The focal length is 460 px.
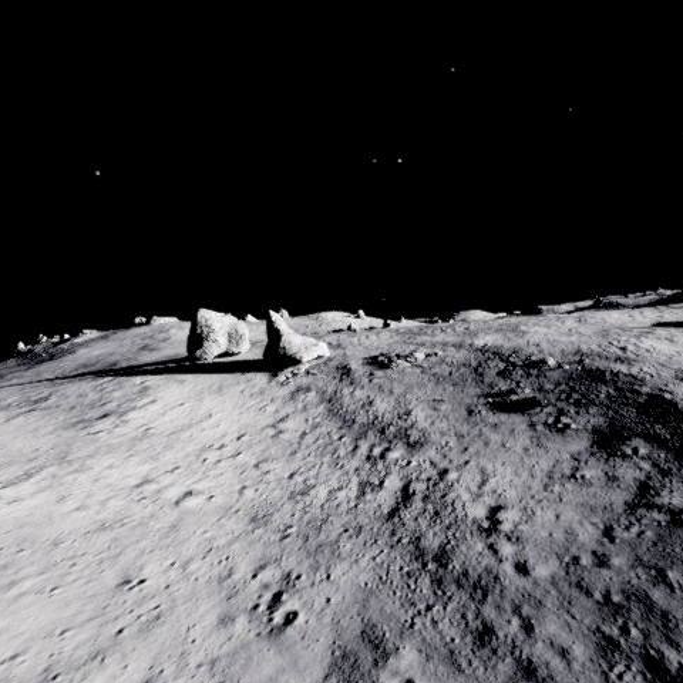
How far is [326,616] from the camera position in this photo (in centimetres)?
1392

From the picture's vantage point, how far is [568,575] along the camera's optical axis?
1493 centimetres

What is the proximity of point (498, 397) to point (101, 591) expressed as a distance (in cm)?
2773

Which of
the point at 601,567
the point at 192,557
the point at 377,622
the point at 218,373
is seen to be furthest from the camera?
the point at 218,373

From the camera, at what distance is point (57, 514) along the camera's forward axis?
20.8 meters

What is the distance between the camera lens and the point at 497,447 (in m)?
26.8

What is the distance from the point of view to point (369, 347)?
5402 centimetres

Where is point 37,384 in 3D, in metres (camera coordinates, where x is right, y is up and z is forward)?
(-35.17, -5.17, 51.55)

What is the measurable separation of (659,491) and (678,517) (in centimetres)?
238

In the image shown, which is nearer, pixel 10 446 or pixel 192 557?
pixel 192 557

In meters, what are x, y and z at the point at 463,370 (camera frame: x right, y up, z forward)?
(10.80, -2.73, 40.96)

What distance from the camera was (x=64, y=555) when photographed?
1753cm

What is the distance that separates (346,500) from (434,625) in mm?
9932

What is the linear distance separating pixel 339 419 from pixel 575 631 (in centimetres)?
2275

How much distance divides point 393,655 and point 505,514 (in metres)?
9.58

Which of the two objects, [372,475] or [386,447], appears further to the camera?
[386,447]

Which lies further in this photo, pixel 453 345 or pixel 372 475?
pixel 453 345

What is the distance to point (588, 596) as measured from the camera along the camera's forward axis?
44.9 ft

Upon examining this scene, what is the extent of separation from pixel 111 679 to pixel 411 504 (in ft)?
45.3

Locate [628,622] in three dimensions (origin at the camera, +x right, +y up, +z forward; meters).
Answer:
(7.67, -7.58, 12.36)

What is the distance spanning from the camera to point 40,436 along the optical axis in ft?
100

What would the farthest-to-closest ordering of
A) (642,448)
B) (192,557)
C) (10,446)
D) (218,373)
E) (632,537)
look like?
(218,373) > (10,446) > (642,448) > (192,557) > (632,537)

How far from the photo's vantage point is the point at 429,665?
1155 cm
